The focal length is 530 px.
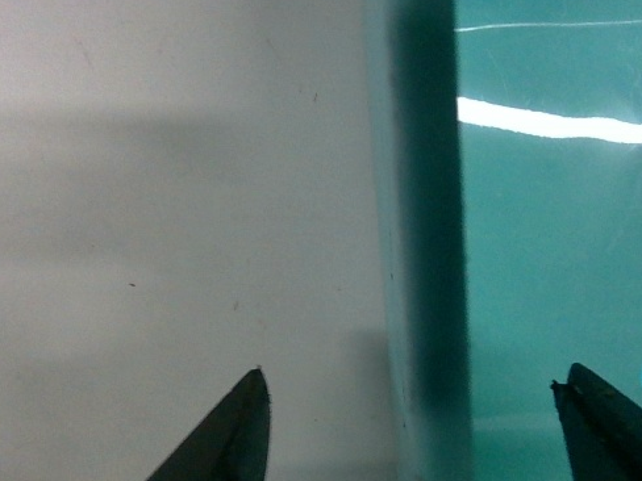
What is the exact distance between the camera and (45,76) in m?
0.141

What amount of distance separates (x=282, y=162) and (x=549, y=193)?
7.0 cm

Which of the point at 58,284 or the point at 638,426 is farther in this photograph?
the point at 58,284

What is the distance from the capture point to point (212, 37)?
0.467 feet

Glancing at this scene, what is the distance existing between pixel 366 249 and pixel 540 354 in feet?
0.178

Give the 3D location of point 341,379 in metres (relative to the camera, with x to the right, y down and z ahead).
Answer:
(0.006, 0.039, 0.149)

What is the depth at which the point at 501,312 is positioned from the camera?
0.137m

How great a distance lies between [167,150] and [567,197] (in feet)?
0.343

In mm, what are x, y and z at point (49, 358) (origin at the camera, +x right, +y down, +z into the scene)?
(-72, 32, 148)

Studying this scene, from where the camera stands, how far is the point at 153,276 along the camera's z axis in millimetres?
147

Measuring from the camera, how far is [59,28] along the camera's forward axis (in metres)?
0.140

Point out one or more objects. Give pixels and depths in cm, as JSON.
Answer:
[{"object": "table", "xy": [133, 208], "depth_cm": 14.5}]

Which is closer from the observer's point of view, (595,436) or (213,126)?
(595,436)

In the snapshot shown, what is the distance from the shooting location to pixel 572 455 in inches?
3.54

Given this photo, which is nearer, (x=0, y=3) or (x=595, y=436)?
(x=595, y=436)

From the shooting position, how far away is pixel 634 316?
13.6cm

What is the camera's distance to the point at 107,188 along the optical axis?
0.472 ft

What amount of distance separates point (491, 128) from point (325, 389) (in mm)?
84
